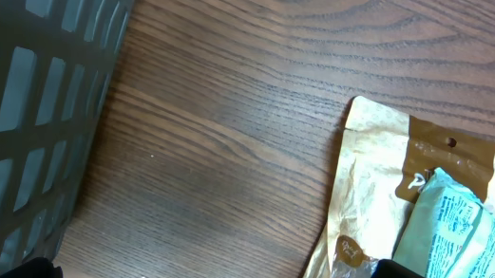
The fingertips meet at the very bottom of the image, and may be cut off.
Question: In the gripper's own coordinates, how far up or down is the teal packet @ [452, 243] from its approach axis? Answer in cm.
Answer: 5.6 centimeters down

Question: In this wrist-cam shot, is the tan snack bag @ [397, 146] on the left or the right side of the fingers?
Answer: right

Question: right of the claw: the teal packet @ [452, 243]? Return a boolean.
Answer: true

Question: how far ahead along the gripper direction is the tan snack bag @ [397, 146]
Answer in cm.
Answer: around 12.9 centimeters

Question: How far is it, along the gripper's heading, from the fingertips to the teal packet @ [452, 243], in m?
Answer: around 0.082 meters

